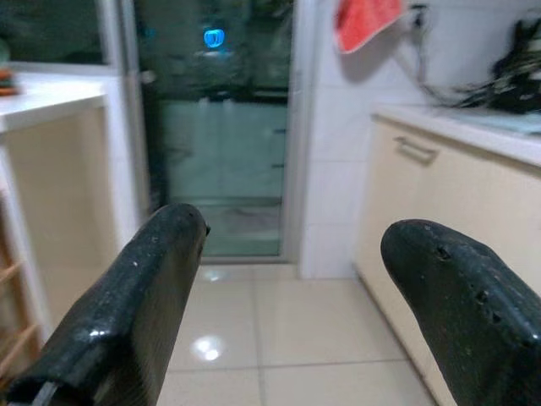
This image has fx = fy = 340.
depth from camera for the spot at (260, 349)
Report lengths in millimetres.
=> 1047
How far is the spot at (73, 186) located from the spot at (409, 121)? Report lengths in millimetres.
=> 986
Of the spot at (455, 386) and the spot at (394, 140), is the latter farther from the camera? True or false?
=> true
Who is nearer to the camera, the spot at (73, 186) or the spot at (460, 293)?
=> spot at (460, 293)
depth of the spot at (31, 265)
Report lengths in millimetres.
=> 795
Distance of the spot at (409, 121) from the lens? Report lengths in millimetres.
=> 977
